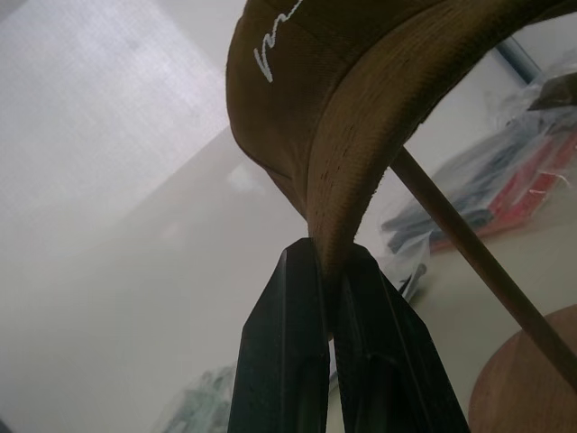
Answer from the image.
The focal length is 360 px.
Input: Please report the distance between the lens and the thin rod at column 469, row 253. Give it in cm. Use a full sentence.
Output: The thin rod at column 469, row 253 sits 13.9 centimeters from the camera.
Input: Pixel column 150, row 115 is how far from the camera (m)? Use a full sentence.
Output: From where the picture was taken, pixel column 150, row 115 is about 0.680 meters away.
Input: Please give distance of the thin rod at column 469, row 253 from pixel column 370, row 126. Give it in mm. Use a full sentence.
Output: As the crow flies, the thin rod at column 469, row 253 to pixel column 370, row 126 is 94 millimeters.
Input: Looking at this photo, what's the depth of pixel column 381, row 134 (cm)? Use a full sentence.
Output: The distance between the lens and pixel column 381, row 134 is 6.5 centimeters.
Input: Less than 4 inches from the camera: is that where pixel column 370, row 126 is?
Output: Yep.
